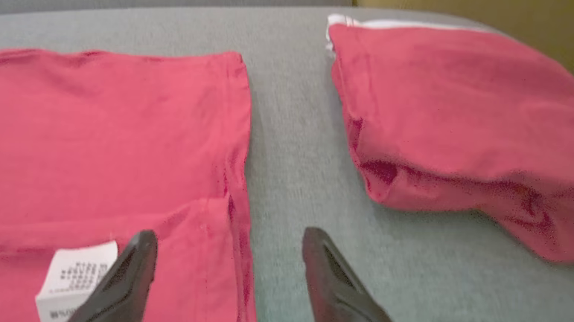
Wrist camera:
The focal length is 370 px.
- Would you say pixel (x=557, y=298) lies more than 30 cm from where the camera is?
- No
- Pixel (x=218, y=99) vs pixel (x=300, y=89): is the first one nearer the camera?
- Yes
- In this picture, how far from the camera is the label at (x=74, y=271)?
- 13.0 cm
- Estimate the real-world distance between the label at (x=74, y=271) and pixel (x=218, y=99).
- 12.5 cm
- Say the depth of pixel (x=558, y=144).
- 20.4 cm
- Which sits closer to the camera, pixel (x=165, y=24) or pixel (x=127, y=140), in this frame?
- Pixel (x=127, y=140)
